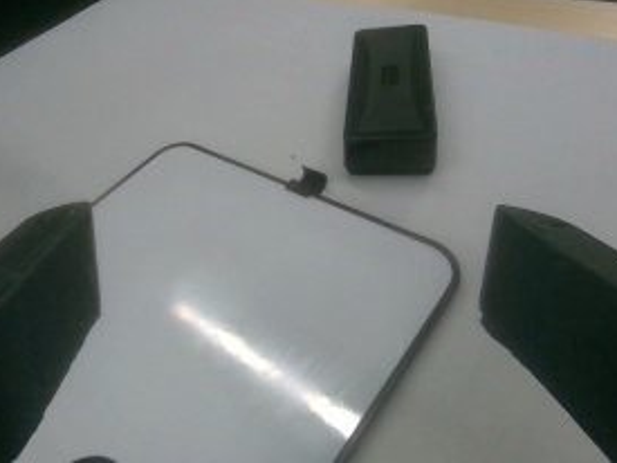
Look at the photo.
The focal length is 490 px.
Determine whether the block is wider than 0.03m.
yes
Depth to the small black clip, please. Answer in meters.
0.282m
